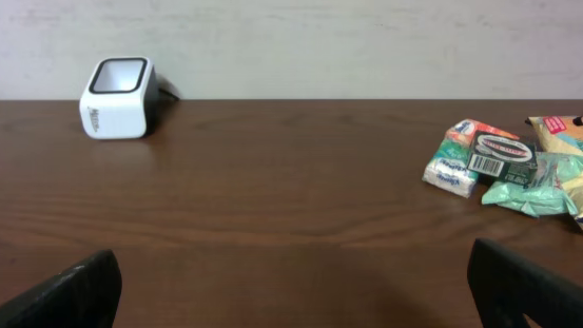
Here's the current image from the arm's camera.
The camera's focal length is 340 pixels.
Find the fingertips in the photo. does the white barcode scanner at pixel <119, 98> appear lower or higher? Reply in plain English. In the photo, the white barcode scanner at pixel <119, 98> appears higher than the fingertips.
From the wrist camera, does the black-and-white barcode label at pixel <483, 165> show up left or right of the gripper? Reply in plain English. In the photo, the black-and-white barcode label at pixel <483, 165> is found to the right of the gripper.
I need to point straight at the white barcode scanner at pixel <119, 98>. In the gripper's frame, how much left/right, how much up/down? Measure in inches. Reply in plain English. The sideways and vertical offset from the gripper's axis to the white barcode scanner at pixel <119, 98> is 9.1 inches to the left and 2.2 inches down.
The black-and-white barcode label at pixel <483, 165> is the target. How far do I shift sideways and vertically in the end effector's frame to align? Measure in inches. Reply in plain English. The alignment correction needed for the black-and-white barcode label at pixel <483, 165> in gripper coordinates is 8.4 inches to the right and 3.8 inches down.
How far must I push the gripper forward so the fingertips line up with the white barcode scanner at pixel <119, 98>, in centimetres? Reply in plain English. Along where the gripper points, the separation between its tips and the white barcode scanner at pixel <119, 98> is 37.8 centimetres.
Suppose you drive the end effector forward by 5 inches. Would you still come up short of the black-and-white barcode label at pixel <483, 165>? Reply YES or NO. YES
